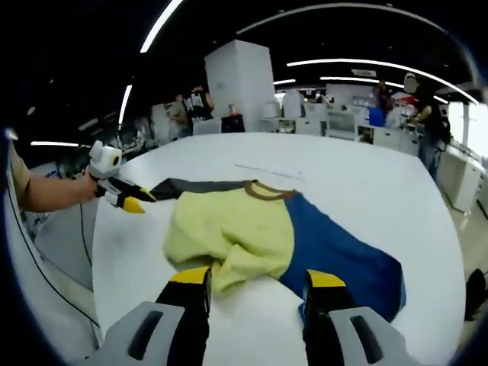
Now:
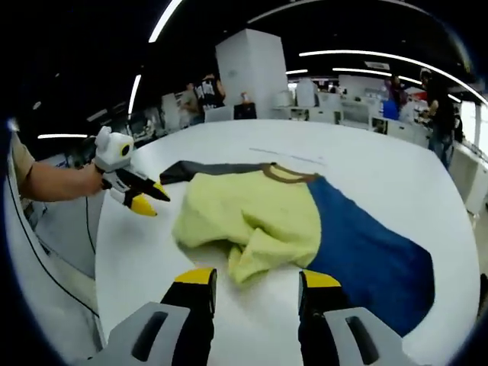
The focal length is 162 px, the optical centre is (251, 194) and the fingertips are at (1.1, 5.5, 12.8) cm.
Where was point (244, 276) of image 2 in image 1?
[223, 285]
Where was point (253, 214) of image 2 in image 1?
[232, 232]
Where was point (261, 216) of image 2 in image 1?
[239, 233]
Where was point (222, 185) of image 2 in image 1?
[206, 203]
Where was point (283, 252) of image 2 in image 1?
[257, 265]
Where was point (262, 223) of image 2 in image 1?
[240, 240]
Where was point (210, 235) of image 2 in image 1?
[194, 252]
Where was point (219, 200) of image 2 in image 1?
[203, 218]
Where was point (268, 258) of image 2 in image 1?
[245, 271]
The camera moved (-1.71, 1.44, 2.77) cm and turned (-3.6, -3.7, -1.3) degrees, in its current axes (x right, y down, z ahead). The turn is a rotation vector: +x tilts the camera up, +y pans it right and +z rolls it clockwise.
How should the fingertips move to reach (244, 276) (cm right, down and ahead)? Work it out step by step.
In image 1: (223, 285)
Lens distortion: too large to triangulate
Estimated depth ≈ 14.4 cm
Right of the camera ≈ -0.7 cm
Down from the camera ≈ 7.9 cm
Offset = (right, down, depth) − fingertips = (-0.7, 7.9, 14.4) − (1.1, 5.5, 12.8) = (-1.8, 2.4, 1.6) cm
Between the fingers? no
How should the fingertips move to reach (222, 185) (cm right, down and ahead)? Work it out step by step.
In image 1: (206, 203)
Lens distortion: small
Corrected for the turn = (206, 203) rotated by (3.6, 3.7, 1.3) degrees = (217, 192)
Disparity in y = 192 − 185 = 7 px, too small to triangulate
Estimated depth ≈ 32.9 cm
Right of the camera ≈ -6.1 cm
Down from the camera ≈ -1.9 cm
Offset = (right, down, depth) − fingertips = (-6.1, -1.9, 32.9) − (1.1, 5.5, 12.8) = (-7.2, -7.4, 20.1) cm
Between the fingers? no
